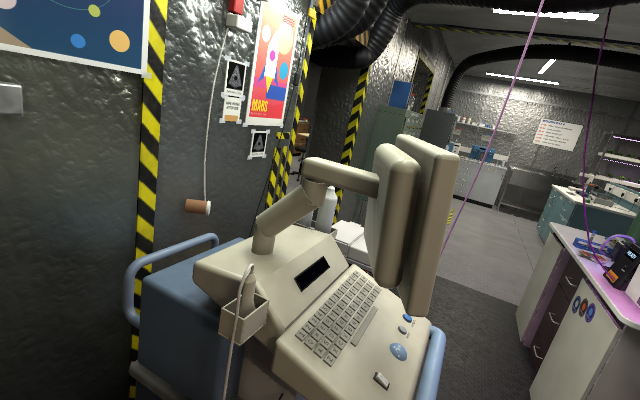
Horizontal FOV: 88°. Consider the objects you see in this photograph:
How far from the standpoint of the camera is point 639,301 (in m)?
1.306

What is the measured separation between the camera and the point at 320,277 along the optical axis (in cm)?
88.4

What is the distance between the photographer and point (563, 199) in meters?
4.602

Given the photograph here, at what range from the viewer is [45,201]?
776mm

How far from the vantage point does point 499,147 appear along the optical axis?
7.016 m

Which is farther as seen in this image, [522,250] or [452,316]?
[522,250]

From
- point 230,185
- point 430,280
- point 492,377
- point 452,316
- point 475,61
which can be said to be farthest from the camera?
point 475,61

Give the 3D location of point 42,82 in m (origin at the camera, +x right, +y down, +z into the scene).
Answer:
(-0.585, -0.248, 0.702)

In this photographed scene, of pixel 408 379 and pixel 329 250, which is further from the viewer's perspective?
pixel 329 250

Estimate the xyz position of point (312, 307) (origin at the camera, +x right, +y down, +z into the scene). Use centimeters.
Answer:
(-1.8, 25.6, 79.3)

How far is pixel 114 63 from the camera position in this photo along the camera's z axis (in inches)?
32.04

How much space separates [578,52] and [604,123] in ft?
13.073

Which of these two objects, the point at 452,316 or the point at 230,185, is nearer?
the point at 230,185

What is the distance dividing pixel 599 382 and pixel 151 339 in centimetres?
170.6

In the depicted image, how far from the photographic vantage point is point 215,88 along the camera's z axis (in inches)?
44.85

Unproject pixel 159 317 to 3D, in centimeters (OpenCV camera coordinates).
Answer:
(-41.3, 30.2, 85.7)

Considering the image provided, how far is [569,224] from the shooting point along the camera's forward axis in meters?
4.119

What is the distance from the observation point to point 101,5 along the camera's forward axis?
2.466 feet

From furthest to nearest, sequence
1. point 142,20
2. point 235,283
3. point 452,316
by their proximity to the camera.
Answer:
point 452,316
point 142,20
point 235,283

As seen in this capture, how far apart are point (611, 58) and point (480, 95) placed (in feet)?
12.971

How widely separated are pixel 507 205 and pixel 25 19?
735.0 centimetres

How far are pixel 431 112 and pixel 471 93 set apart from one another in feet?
9.257

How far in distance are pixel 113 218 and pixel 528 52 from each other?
4.272m
